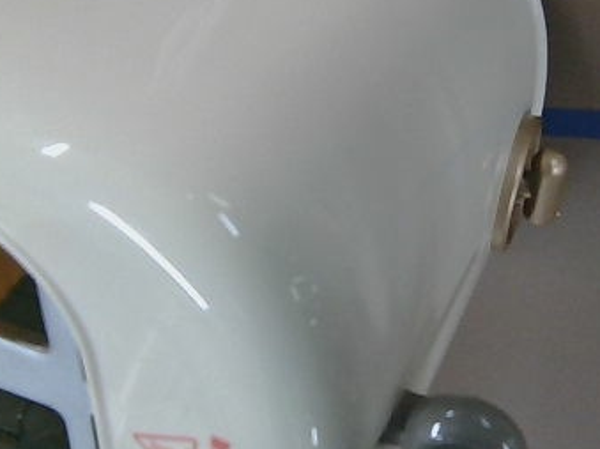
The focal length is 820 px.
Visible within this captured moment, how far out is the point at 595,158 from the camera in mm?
256

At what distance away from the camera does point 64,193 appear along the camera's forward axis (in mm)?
127

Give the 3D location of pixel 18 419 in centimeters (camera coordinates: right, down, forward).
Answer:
(-6.0, 4.2, 18.4)

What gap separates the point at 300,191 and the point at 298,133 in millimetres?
11

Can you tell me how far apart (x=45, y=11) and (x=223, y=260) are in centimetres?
5.8

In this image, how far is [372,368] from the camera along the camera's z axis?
0.491 ft

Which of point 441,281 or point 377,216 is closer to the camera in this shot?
point 377,216

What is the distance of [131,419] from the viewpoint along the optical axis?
0.15 meters

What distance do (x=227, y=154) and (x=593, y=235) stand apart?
18.0 centimetres

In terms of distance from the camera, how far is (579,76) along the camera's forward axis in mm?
244

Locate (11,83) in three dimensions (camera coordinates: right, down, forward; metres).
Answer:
(-0.045, -0.022, 0.135)

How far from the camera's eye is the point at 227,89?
139 millimetres

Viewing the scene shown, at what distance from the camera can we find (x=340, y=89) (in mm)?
149

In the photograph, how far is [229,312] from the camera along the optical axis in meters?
0.13

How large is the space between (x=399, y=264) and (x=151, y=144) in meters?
0.05

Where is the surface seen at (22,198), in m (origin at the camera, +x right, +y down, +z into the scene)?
(-0.042, -0.004, 0.129)

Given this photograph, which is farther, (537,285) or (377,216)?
(537,285)

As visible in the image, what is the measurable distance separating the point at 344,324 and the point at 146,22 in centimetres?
6.4

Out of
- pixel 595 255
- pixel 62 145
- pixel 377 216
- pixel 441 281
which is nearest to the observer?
pixel 62 145

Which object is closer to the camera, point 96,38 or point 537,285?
point 96,38

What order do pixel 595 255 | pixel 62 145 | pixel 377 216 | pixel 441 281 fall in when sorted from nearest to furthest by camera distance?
pixel 62 145, pixel 377 216, pixel 441 281, pixel 595 255

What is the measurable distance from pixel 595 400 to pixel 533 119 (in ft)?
0.47

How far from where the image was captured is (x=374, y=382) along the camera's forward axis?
0.494 ft
